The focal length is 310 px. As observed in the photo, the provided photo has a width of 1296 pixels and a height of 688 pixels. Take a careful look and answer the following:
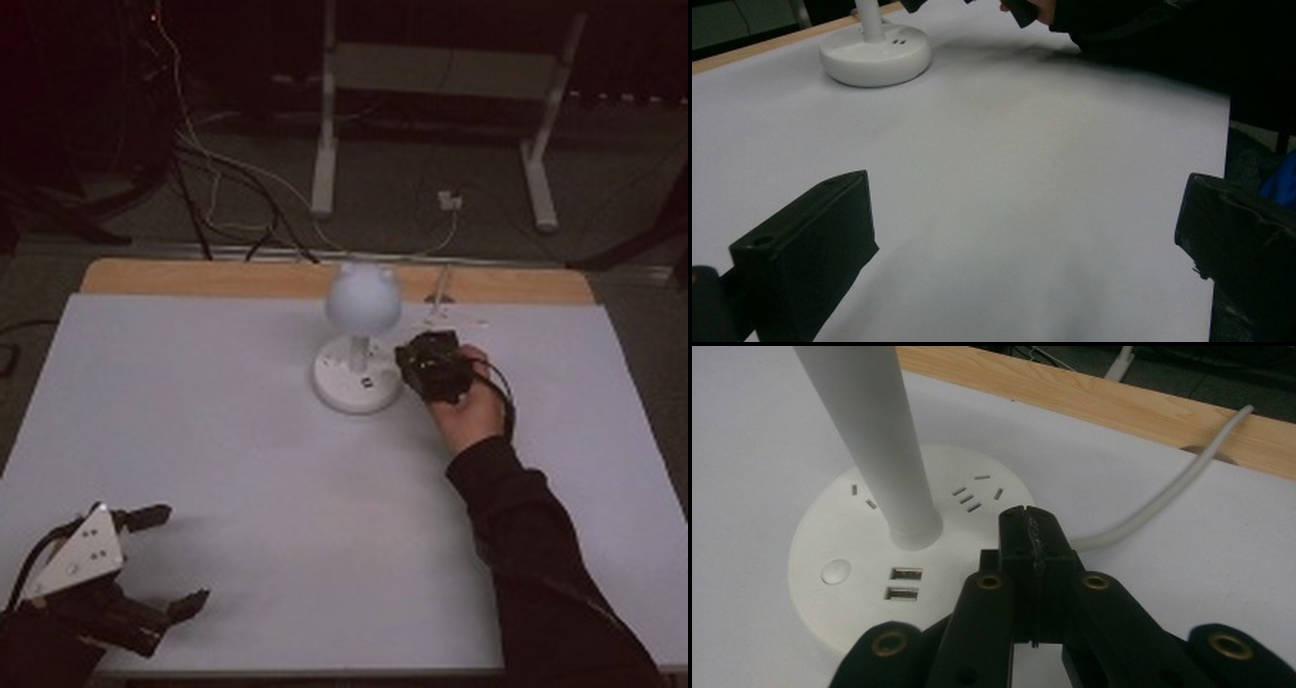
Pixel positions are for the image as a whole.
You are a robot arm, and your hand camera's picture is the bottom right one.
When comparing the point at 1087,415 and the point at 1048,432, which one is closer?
the point at 1048,432

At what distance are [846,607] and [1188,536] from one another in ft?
0.580

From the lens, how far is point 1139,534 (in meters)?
0.173

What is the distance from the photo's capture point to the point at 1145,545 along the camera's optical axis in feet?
0.552

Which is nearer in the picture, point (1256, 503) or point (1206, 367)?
point (1256, 503)

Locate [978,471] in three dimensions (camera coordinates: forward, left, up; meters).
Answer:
(0.162, 0.007, 0.025)

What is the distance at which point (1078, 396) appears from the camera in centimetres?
28.5

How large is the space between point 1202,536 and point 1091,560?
0.220 ft

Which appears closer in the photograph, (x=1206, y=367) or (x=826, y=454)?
(x=826, y=454)

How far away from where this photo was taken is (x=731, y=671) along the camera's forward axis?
135 mm

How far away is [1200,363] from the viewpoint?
58.42 inches

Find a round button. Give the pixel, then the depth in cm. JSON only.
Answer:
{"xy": [835, 571], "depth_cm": 13.1}

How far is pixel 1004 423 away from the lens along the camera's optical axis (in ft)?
0.755

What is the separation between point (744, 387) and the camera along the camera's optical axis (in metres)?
0.264

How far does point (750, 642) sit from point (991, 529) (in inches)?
4.87

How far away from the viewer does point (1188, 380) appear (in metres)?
1.405

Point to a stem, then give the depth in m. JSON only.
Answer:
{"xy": [873, 437], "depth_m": 0.090}

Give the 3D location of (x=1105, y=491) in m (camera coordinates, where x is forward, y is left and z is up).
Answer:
(0.191, -0.070, 0.016)

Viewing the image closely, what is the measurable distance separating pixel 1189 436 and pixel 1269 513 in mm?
94
